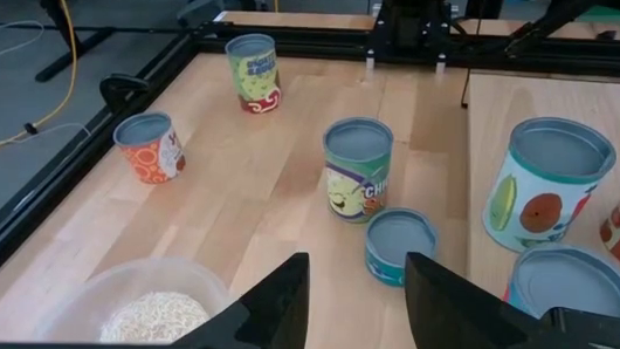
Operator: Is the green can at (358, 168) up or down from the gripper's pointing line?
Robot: Down.
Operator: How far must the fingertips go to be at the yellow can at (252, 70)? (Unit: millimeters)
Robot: 428 millimeters.
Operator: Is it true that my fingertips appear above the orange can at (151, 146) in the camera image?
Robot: No.
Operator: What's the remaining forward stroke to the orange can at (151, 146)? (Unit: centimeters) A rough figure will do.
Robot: 31 centimeters.
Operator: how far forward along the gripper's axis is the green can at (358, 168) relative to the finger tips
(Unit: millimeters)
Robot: 226 millimeters.
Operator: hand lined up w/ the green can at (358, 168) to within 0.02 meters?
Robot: No.
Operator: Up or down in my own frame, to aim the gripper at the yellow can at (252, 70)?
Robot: Up.
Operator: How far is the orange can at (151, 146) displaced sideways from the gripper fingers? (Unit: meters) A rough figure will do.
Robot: 0.20 meters to the left.
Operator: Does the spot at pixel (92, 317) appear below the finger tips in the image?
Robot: Yes.
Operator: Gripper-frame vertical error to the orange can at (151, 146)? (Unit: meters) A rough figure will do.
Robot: 0.03 meters down.
